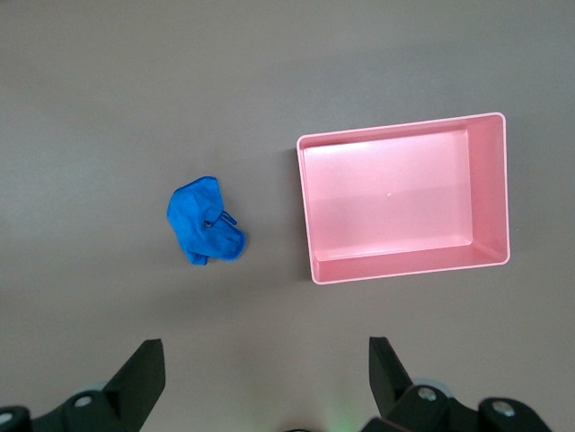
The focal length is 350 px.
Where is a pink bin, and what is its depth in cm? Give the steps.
Pixel: (404, 198)
Opposite edges: (305, 210), (506, 187)
Size in pixels = √((506 - 305)² + (210 - 187)²) = 202 px
True size ≈ 33.4 cm
Distance from the camera = focal length · true size / size in pixels = 350 · 33.4 / 202 = 57.9 cm
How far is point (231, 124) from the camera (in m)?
0.64
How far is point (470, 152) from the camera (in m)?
0.62
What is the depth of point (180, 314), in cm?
69.0
